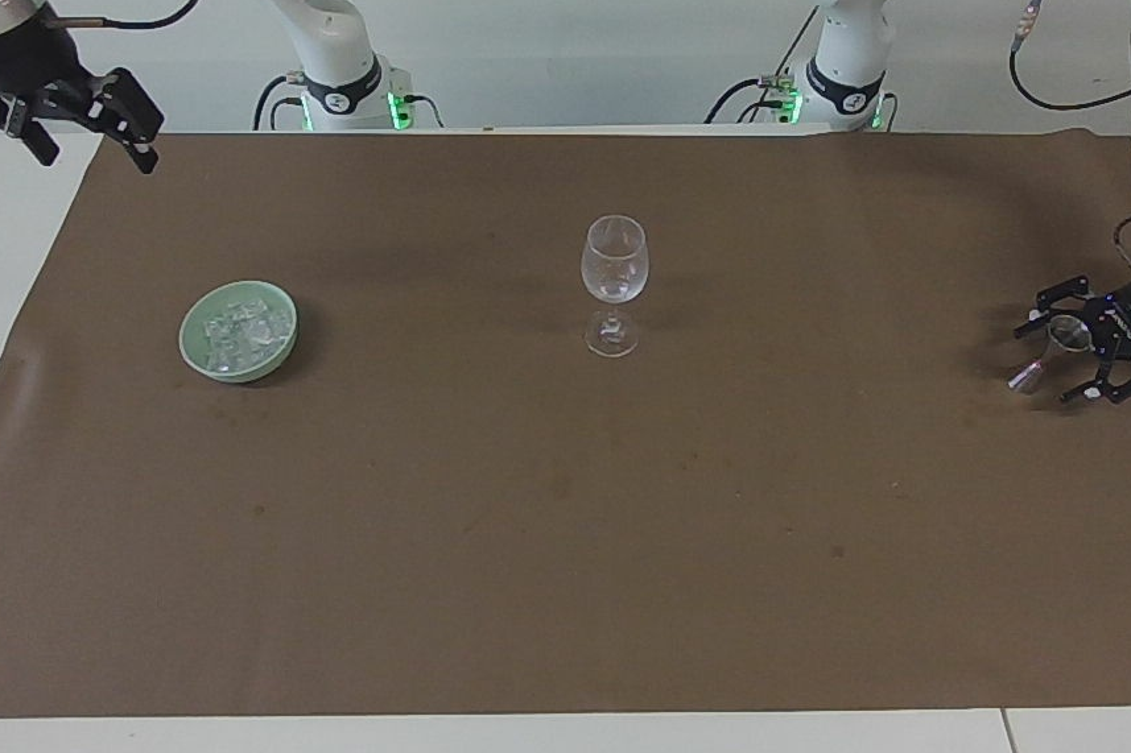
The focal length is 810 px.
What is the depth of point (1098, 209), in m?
1.180
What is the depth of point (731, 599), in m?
0.847
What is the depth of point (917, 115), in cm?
208.2
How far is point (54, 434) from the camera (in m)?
0.940
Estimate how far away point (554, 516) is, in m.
0.899
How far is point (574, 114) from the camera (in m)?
2.042
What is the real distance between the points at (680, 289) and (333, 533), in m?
0.518
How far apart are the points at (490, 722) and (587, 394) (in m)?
0.367
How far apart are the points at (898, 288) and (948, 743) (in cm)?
53.7
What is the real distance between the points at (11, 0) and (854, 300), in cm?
93.0
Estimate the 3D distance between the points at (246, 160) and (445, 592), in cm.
72.3
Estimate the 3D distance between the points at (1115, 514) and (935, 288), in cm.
33.5
